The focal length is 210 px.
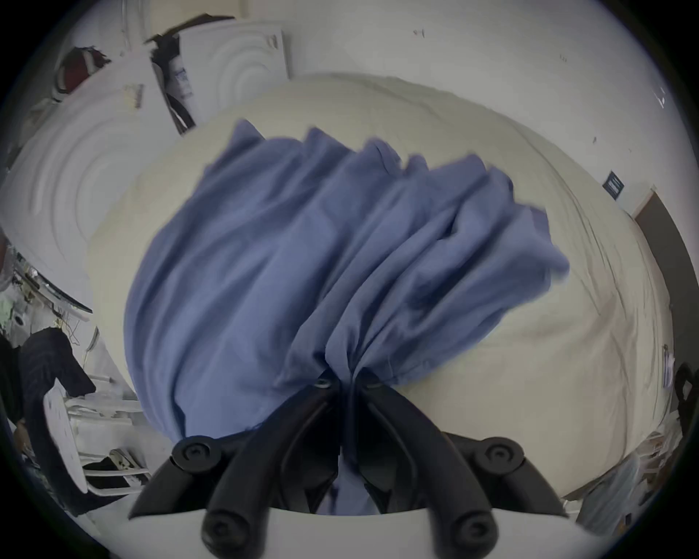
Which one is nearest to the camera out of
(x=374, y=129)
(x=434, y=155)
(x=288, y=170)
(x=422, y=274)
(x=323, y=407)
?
(x=323, y=407)

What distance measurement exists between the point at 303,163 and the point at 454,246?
6.52 inches

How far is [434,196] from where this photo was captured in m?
0.160

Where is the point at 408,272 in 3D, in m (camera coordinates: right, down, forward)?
(0.039, -0.005, 0.135)

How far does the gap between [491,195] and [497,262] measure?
0.071 metres

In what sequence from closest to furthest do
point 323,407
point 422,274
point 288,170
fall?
point 323,407 → point 422,274 → point 288,170

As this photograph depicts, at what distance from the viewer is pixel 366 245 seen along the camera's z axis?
5.62 inches

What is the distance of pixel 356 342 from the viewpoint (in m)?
0.118

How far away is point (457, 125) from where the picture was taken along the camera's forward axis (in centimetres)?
29.1

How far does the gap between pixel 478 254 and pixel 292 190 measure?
168 millimetres

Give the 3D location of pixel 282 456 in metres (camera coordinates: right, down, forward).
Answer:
(-0.019, 0.051, 0.044)

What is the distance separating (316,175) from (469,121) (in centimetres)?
40.8

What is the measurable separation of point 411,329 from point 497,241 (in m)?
0.102

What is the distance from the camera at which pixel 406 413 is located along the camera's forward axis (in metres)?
0.066

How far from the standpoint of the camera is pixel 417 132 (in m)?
0.258

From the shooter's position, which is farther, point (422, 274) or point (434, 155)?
point (434, 155)

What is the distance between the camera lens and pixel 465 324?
134 millimetres

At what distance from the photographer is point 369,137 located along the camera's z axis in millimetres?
248

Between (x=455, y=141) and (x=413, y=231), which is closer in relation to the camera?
(x=413, y=231)

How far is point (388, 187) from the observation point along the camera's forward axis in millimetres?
176

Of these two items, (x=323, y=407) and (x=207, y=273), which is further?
(x=207, y=273)

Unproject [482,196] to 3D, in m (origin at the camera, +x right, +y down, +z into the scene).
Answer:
(0.120, -0.076, 0.153)

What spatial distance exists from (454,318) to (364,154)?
0.593ft
